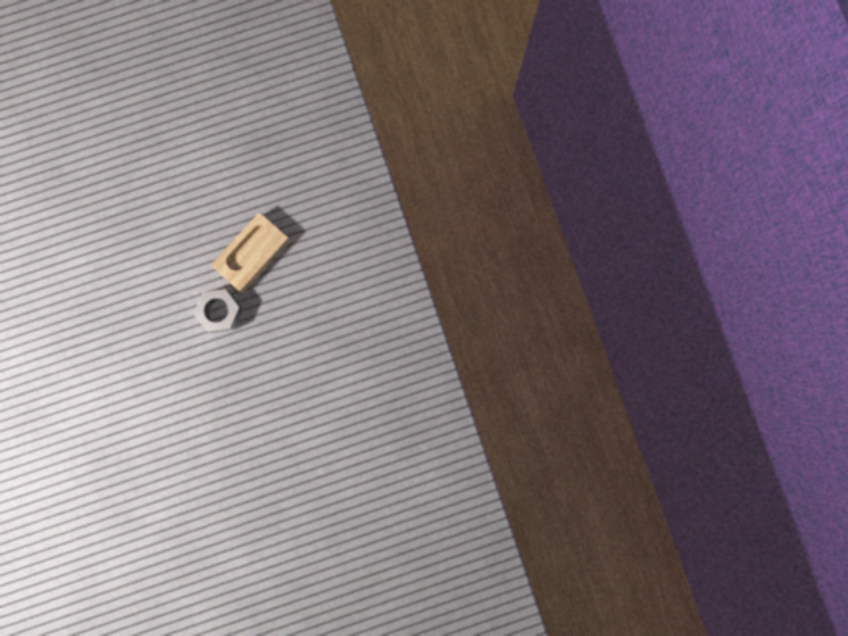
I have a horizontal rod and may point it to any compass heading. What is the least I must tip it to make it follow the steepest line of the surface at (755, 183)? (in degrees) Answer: Approx. 90°
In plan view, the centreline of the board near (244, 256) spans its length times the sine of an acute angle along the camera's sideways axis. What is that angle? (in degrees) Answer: Approx. 45°
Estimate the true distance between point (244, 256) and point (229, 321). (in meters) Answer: Approx. 0.07 meters
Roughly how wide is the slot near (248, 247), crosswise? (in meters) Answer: Approx. 0.02 meters
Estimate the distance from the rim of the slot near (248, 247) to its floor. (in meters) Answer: Approx. 0.01 meters
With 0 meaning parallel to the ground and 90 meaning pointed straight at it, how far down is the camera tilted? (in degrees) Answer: Approx. 85°
